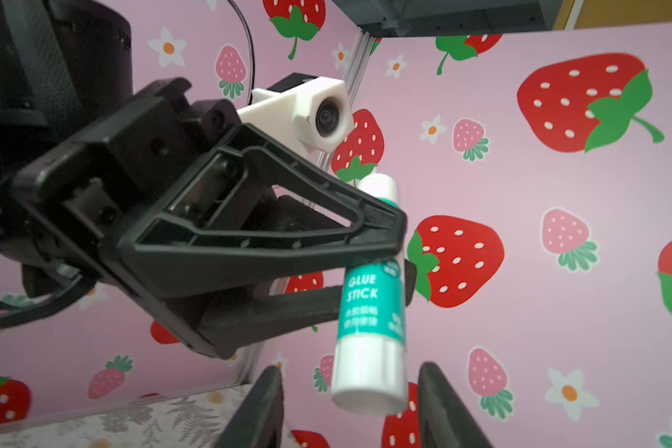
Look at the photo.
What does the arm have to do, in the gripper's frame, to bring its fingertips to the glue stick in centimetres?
Right by 0.5 centimeters, up by 2.2 centimeters, back by 0.6 centimeters

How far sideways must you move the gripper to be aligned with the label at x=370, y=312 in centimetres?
Right by 0.6 centimeters

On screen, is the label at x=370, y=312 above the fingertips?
Yes

